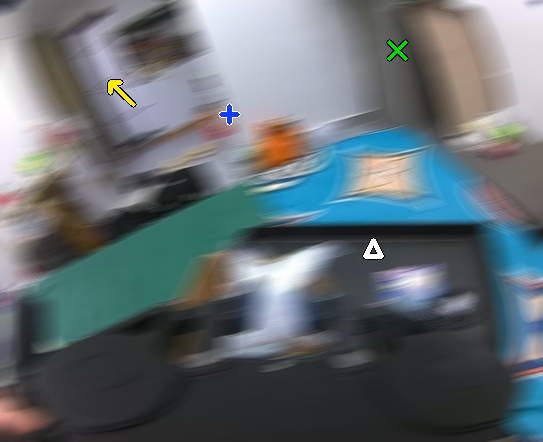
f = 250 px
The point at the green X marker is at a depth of 0.49m.
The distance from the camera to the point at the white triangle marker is 0.37m.
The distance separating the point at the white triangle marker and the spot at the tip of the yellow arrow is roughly 3.27m.
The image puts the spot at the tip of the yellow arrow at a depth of 2.15m.
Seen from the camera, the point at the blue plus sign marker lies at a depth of 1.37m.
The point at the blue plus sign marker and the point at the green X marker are 1.08m apart.
